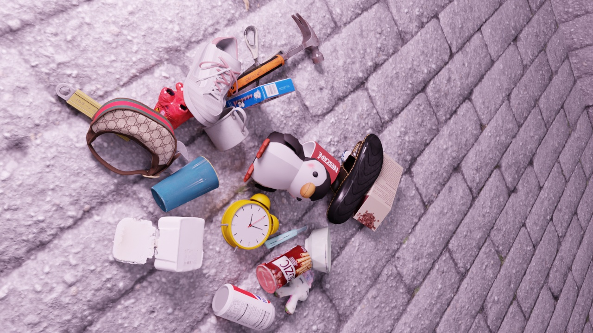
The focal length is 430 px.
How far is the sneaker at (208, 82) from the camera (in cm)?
87.8
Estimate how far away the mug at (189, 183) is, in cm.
87.7
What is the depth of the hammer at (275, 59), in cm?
103.3
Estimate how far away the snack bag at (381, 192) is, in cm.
122.8
